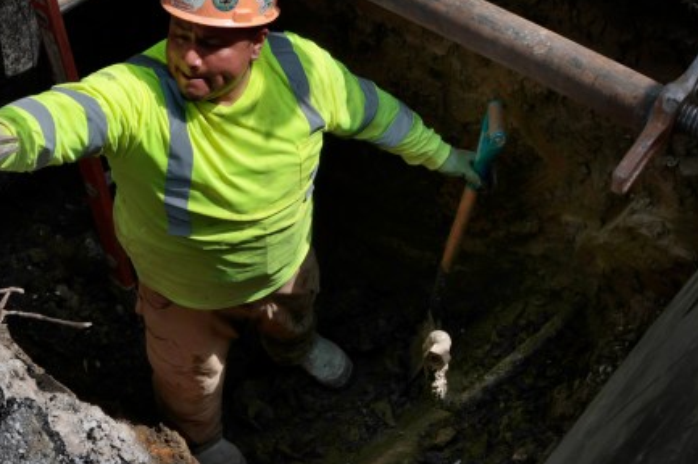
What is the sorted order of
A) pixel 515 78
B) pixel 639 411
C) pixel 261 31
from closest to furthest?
pixel 639 411, pixel 261 31, pixel 515 78

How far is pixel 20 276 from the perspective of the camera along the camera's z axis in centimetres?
422

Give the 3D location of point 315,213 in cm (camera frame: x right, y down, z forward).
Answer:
(-16, -9, 464)

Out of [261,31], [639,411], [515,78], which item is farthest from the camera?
[515,78]

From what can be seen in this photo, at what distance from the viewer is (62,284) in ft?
14.2

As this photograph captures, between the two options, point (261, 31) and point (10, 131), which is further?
point (261, 31)

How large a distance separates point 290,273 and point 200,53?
970 mm

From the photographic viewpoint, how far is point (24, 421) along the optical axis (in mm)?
2737

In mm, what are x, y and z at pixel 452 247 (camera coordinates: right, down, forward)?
(384, 57, 3787)

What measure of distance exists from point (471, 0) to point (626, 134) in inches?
42.3

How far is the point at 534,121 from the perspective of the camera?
12.4 ft

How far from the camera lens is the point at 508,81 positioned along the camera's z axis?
12.3 feet

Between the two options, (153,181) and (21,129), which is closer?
(21,129)

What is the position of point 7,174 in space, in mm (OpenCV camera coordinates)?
(-1462, -245, 4234)

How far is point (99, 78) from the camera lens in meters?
2.82

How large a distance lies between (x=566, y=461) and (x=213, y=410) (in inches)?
58.7

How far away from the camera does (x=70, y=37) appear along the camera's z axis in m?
4.15

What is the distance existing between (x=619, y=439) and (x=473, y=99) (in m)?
1.83

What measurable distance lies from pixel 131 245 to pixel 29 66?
1.14m

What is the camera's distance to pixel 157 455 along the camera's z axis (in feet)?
11.1

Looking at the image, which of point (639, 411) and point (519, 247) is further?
point (519, 247)

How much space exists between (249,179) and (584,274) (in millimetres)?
1471

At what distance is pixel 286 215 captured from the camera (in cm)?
327
